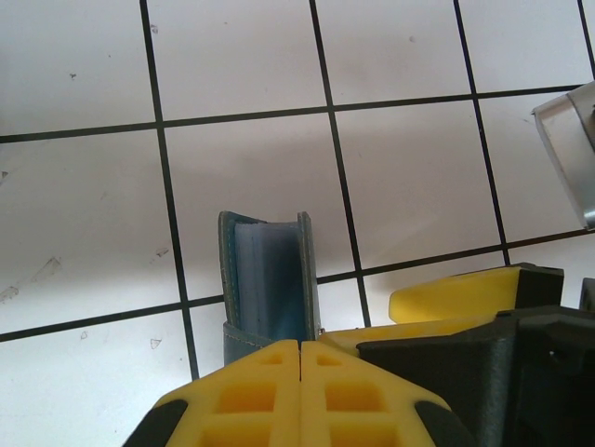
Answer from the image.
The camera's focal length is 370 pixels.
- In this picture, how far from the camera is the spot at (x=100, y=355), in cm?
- I'd say 18.8 centimetres.
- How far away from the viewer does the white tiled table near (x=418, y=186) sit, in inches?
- Its depth is about 9.0 inches.
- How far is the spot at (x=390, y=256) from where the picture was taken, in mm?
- Somewhere near 220 millimetres.
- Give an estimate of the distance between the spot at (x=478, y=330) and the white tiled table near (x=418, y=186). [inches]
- 5.8 inches or so.
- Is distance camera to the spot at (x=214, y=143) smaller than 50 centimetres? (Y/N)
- Y
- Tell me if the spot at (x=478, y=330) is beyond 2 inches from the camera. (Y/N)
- Y
